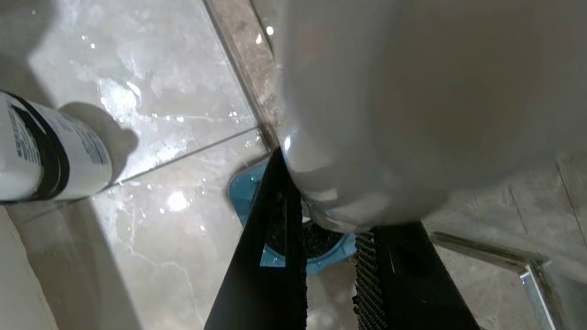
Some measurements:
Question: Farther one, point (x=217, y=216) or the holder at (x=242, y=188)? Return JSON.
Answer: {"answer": "point (x=217, y=216)"}

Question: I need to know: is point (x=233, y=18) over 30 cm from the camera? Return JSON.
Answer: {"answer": true}

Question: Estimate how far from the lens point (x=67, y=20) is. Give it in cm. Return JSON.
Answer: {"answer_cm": 44.0}

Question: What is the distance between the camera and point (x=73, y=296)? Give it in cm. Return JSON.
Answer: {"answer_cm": 43.2}

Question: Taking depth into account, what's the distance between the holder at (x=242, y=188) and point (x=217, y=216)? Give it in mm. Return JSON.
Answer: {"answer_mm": 169}

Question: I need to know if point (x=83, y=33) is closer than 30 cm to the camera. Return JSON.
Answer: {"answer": false}

